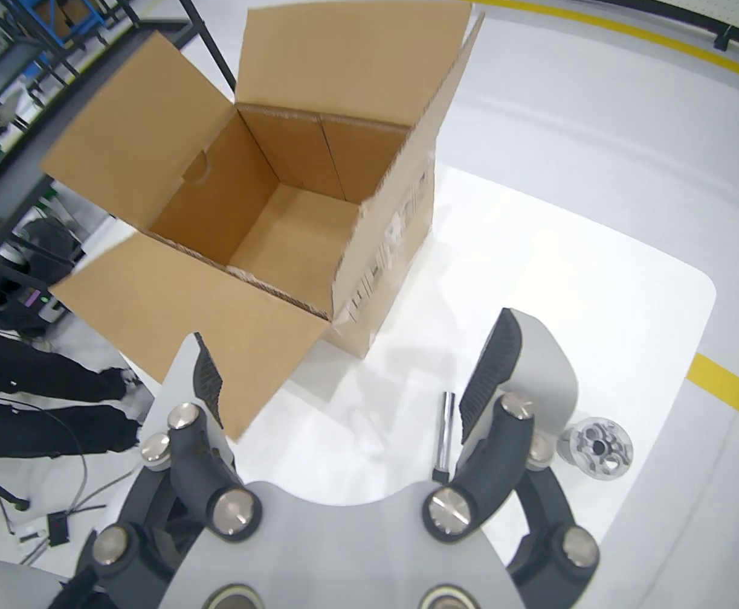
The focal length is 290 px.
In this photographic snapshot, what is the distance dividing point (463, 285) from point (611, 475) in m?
0.256

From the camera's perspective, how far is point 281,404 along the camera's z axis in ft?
1.323

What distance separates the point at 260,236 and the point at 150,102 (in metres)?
0.241

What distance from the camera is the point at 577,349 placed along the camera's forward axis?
0.364 meters

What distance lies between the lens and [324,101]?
1.165 feet

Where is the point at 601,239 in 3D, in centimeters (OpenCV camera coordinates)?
(32.1, -8.8, 40.1)

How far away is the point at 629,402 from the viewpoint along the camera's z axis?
33.4 cm

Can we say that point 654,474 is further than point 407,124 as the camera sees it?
Yes

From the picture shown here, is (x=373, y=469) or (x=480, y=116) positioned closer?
(x=373, y=469)

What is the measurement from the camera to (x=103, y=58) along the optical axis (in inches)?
29.41

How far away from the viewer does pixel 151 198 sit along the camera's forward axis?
0.370 meters

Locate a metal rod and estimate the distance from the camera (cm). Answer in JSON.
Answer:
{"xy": [446, 428], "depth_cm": 35.8}

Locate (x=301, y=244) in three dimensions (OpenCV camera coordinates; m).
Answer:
(-0.122, -0.097, 0.490)

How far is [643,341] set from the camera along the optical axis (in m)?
0.351

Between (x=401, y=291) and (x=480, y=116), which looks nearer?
(x=401, y=291)

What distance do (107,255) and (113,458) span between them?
1261 millimetres

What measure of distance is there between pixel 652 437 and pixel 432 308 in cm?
28.8

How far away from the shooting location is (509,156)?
1.241 m
